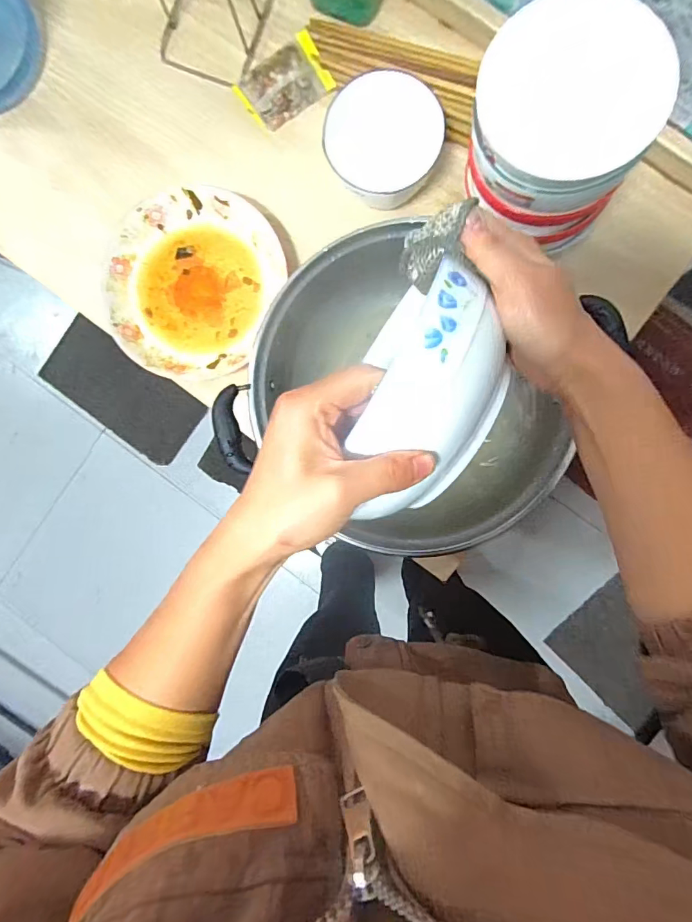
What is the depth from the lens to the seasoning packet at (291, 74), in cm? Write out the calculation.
Opposite edges: (242, 103), (318, 50)
Real span across the line of sight ≈ 9.9 cm
Span in pixels = sqrt((318 - 242)^2 + (103 - 50)^2) = 93 px
Focal length ≈ 460 px
Depth = focal length * real span / span in pixels = 460 * 9.9 / 93 = 49.0 cm
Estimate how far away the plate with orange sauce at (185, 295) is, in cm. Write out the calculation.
Opposite edges: (197, 186), (197, 380)
Real span across the line of sight ≈ 21.4 cm
Span in pixels = 380 - 186 = 194 px
Depth = focal length * real span / span in pixels = 460 * 21.4 / 194 = 50.7 cm
